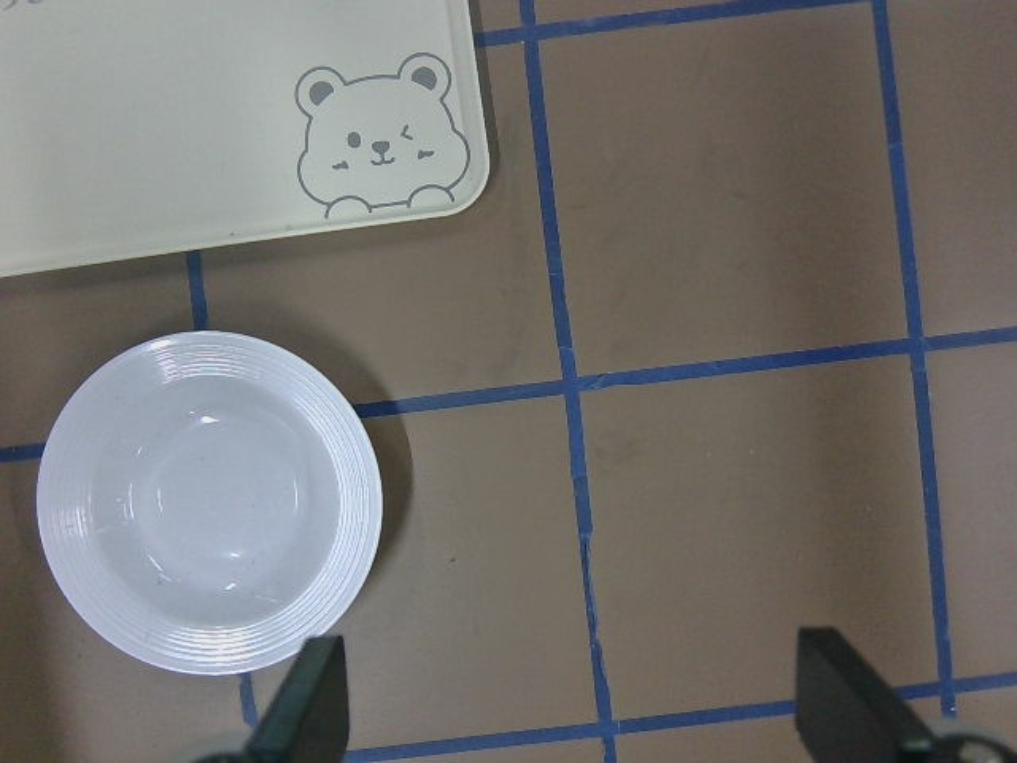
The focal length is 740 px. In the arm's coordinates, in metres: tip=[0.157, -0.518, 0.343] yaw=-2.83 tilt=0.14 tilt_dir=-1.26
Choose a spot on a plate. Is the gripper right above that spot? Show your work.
Plate: at (210, 484)
Where the gripper would land: (532, 482)
Error right in the image ≈ -0.218 m
Error up in the image ≈ 0.005 m
Image right, in the arm's axes = (cos(yaw), sin(yaw)) = (cos(-2.83), sin(-2.83)) = (-0.952, -0.307)
Image up, in the arm's axes = (-sin(yaw), cos(yaw)) = (0.307, -0.952)
Move = error right × image right + error up × image up = -0.218 × (-0.952, -0.307) + 0.005 × (0.307, -0.952) = (0.209, 0.062) m
Target = tip + move = (0.157, -0.518) + (0.209, 0.062) = (0.366, -0.456) m
Distance to move = √(0.209² + 0.062²) = 0.218 m
Lined up (within 0.02 m)? 0.218 ≥ 0.02, so no
